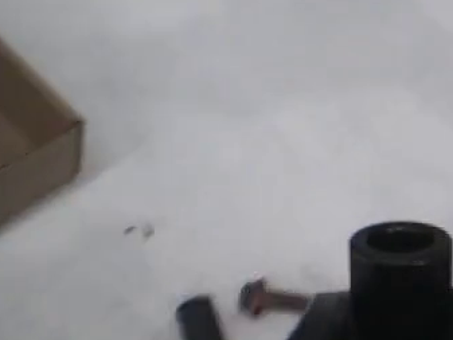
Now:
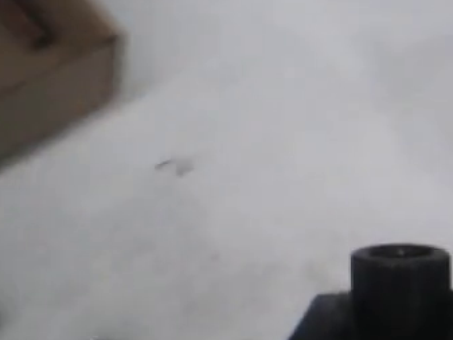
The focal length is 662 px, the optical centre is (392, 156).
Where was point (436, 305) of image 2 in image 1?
on the gripper
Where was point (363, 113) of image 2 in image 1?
[389, 143]
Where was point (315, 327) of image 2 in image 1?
on the gripper
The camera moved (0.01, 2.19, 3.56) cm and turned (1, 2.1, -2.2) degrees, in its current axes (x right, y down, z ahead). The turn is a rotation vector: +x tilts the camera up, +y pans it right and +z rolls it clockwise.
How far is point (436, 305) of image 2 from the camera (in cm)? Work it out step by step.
Same point in image 1: it moves with the camera, so can't triangulate
Depth by eye ≈ 10.9 cm
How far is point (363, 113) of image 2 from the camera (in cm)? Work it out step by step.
Same point in image 1: (389, 143)
Lens distortion: small
With the camera's turn undone = (389, 143) rotated by (-1, -2.1, 2.2) degrees = (365, 154)
Parallax in y = 154 - 113 = 41 px
Pixels from centre = 154 - 156 = -2 px
Depth = (focal length · move down - pixels from centre · move ahead) / parallax = (662 · 2.19 - (-2) · 3.56) / 41 = (1449.78 - (-7.12)) / 41 = 1456.9 / 41 = 35.5 cm
